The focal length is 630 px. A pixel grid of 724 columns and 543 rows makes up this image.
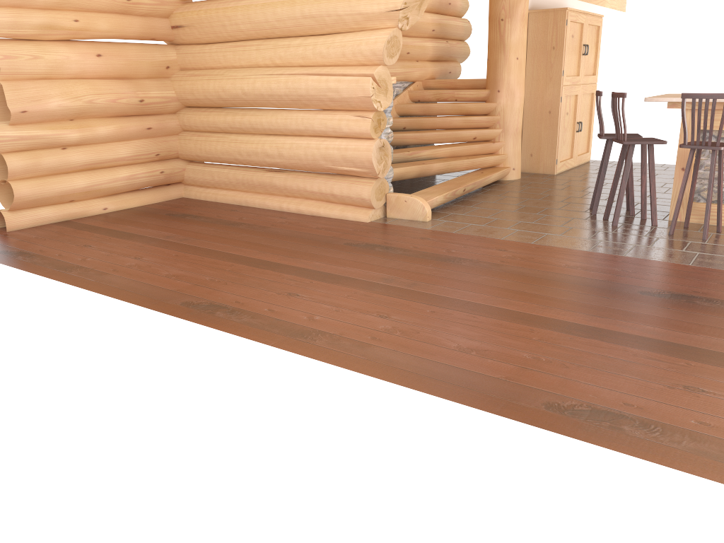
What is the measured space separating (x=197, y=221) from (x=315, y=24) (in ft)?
8.23

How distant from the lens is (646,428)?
9.18 ft

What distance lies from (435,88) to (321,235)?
14.5 ft

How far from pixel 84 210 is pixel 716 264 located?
21.6 feet

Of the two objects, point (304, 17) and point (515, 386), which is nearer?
point (515, 386)

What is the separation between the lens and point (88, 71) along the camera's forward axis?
7195 mm

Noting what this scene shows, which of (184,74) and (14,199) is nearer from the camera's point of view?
(14,199)

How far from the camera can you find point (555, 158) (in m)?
9.67

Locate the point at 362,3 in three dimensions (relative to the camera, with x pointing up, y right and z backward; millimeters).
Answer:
(2690, 4, -6302)

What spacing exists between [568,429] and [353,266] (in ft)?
9.02

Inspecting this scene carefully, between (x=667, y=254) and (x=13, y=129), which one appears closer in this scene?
(x=667, y=254)

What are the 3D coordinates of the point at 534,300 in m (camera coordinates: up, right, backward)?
(-0.21, 1.20, -4.38)

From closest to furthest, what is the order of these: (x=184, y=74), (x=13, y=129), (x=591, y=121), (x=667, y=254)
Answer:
(x=667, y=254), (x=13, y=129), (x=184, y=74), (x=591, y=121)

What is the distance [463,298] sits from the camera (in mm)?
4469

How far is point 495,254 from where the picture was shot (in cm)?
553

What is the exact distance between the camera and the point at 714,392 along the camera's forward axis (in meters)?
3.09

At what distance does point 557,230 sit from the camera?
6.33 metres

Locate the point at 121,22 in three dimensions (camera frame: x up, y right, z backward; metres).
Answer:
(2.96, -2.85, -7.43)

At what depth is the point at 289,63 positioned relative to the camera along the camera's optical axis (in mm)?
7111

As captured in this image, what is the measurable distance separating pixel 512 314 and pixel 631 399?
1182 mm

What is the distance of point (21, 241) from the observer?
20.7 ft

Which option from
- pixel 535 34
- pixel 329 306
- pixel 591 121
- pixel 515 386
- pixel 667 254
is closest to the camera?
pixel 515 386

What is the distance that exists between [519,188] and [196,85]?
4468 millimetres
